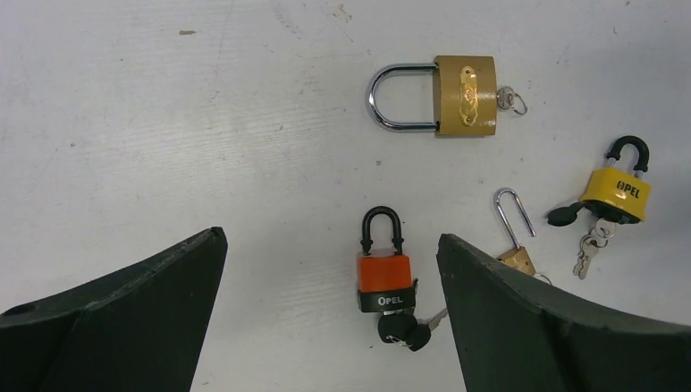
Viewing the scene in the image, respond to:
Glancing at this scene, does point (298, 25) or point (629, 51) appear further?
point (629, 51)

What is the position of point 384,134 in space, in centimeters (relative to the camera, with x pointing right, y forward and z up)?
(3.3, 32.9, 5.2)

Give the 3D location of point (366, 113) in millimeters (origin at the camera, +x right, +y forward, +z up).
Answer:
(17, 326, 69)

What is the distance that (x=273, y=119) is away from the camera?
12.39 inches

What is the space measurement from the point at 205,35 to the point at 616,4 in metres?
0.37

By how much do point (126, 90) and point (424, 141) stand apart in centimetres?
24.3

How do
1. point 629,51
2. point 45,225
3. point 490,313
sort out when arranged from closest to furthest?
1. point 490,313
2. point 45,225
3. point 629,51

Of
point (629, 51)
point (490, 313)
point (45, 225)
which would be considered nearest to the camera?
point (490, 313)

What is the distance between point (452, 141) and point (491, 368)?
0.27 metres

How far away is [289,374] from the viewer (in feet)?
1.06

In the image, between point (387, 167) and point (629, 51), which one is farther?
point (629, 51)

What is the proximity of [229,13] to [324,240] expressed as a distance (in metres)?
0.20

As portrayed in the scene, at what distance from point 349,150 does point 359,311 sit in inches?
5.39

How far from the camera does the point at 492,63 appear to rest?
32.5cm

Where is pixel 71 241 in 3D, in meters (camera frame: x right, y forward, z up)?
(-0.212, 0.295, -0.035)

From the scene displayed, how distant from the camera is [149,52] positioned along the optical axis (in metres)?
0.30

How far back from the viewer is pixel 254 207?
1.032ft

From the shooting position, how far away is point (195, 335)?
4.84 inches

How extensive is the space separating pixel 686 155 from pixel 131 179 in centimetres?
50.4

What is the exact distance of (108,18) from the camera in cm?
29.4

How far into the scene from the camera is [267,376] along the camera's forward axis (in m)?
0.32

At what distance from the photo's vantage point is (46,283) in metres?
0.29

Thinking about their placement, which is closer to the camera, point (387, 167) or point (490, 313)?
point (490, 313)
